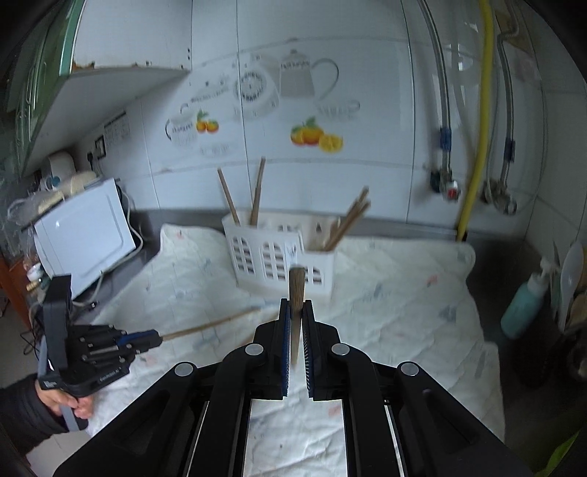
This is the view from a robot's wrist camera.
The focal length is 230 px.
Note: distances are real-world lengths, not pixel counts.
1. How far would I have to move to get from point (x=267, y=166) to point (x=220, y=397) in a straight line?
~44.1 cm
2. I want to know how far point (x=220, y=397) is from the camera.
~5.4 cm
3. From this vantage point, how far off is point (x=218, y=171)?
~46.3 cm
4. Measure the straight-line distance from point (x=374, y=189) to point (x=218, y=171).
~33.2 cm
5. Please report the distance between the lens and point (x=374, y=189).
~40.0 cm
